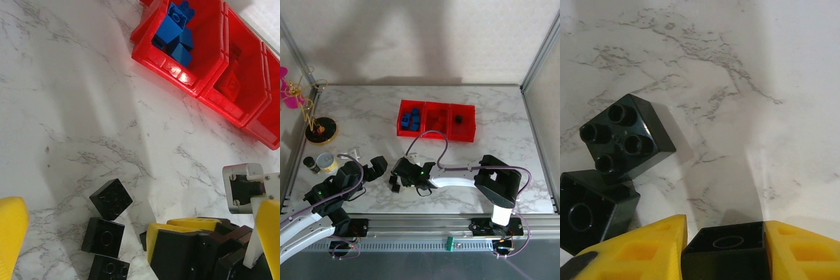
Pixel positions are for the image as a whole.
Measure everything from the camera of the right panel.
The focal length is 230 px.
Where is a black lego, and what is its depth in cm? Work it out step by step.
Pixel: (726, 249)
Opposite edges: (681, 260), (766, 250)
Size in pixels = √((766 - 681)² + (260 - 250)²) = 86 px
Real size ≈ 2.9 cm
Depth = focal length · real size / size in pixels = 230 · 2.9 / 86 = 7.8 cm
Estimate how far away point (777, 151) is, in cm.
11.0
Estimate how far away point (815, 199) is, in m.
0.106
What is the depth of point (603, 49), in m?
0.130
